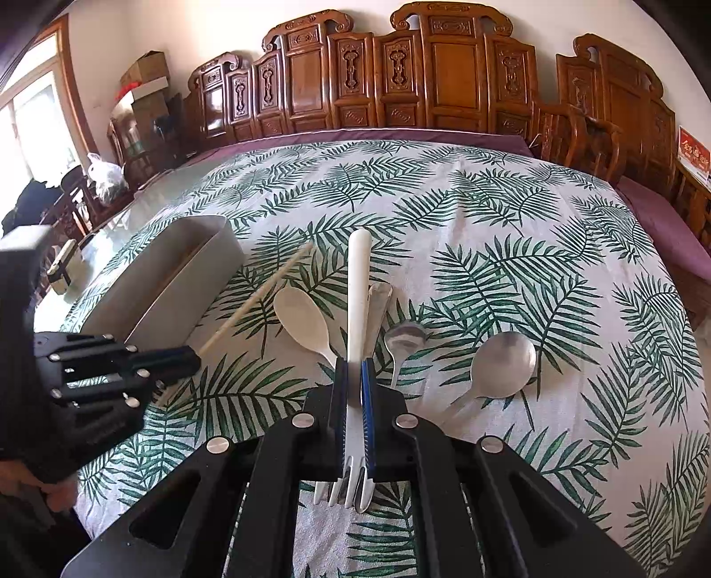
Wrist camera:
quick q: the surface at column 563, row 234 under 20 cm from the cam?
no
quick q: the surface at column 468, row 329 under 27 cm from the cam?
yes
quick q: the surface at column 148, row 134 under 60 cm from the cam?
no
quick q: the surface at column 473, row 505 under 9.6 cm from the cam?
yes
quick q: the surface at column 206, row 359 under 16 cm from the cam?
no
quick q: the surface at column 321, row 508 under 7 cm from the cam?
no
